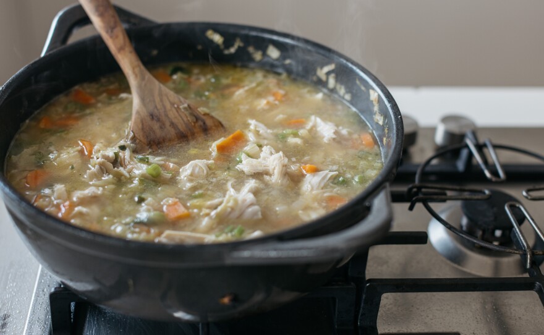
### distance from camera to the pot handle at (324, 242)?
Approximately 48.0 centimeters

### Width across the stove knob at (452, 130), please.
Approximately 4.0 centimeters

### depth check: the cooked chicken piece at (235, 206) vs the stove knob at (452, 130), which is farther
The stove knob

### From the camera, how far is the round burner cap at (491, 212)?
Approximately 68.4 centimeters

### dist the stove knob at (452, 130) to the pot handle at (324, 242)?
Approximately 37.0 centimeters

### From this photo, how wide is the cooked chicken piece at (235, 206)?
Approximately 2.2 centimeters

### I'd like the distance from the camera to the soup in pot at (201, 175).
Approximately 62.7 centimeters

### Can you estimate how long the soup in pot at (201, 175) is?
Approximately 27.5 centimeters

